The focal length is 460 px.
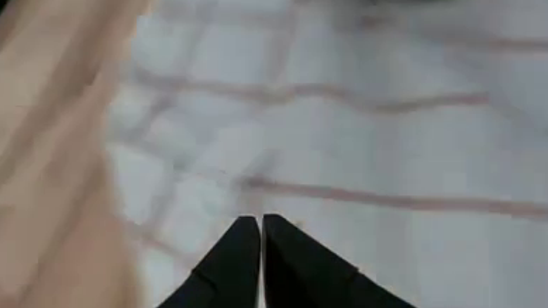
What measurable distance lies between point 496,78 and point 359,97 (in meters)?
0.07

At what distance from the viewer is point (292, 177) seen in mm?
275

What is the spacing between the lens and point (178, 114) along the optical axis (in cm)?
31.4

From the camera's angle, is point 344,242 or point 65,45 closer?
point 344,242

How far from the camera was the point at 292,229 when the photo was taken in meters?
0.10

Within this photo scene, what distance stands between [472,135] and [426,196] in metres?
0.04

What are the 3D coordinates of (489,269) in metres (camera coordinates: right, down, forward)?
(0.108, 0.058, 0.242)

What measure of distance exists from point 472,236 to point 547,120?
0.243 ft

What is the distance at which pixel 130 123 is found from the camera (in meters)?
0.32

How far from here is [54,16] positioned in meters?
0.38

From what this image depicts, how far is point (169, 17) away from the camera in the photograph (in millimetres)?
344

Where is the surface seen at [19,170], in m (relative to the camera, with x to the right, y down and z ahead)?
(-0.200, 0.013, 0.337)

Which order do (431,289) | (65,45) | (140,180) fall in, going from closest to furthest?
(431,289) < (140,180) < (65,45)

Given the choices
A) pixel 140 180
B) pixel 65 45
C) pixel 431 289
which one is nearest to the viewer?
pixel 431 289

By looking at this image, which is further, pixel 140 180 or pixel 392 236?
pixel 140 180

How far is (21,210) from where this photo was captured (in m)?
0.32

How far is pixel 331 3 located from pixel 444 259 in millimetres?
171

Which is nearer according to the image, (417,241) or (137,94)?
(417,241)

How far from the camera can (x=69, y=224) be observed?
31.1 cm

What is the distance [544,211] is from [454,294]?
6.1cm

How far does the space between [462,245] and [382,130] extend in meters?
0.08

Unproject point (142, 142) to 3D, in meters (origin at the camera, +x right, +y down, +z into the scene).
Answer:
(-0.094, -0.008, 0.316)

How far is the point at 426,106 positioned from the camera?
0.28 metres
